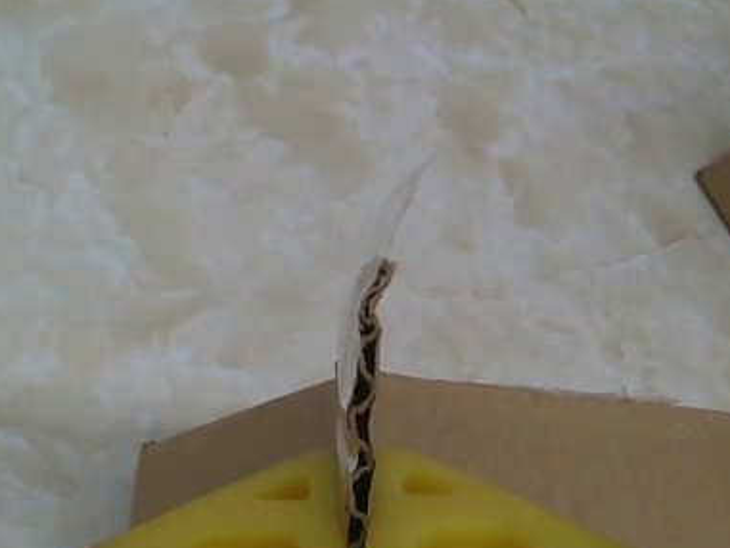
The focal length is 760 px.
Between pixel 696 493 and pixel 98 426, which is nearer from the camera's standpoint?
pixel 696 493

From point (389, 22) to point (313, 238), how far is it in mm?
144

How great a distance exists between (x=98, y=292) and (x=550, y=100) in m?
0.273

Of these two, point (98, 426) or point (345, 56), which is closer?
point (98, 426)

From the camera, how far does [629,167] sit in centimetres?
43.7

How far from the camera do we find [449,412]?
15.2 centimetres

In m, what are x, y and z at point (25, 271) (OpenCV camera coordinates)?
(-0.143, -0.001, 0.315)

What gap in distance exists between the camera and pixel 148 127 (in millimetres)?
353

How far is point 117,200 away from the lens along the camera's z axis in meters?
0.337

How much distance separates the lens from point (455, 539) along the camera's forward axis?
0.074 metres

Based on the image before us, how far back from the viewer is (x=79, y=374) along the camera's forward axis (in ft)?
1.012

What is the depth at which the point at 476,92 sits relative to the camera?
0.421 m

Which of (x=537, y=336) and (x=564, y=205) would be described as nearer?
(x=537, y=336)

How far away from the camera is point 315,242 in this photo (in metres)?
0.360

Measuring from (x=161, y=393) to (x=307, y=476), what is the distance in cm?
24.5

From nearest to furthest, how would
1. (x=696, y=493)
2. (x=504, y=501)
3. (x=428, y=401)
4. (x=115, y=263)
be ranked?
(x=504, y=501) → (x=428, y=401) → (x=696, y=493) → (x=115, y=263)

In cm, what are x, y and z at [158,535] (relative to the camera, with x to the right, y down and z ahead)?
(-1.9, 2.4, 7.1)

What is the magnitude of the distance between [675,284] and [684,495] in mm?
266

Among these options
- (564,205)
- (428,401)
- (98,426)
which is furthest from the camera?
(564,205)

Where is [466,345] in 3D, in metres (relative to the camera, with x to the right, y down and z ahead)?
(0.048, 0.034, 0.367)

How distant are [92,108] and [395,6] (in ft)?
0.596

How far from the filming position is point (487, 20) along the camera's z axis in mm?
443

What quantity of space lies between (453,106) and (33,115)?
0.708 ft
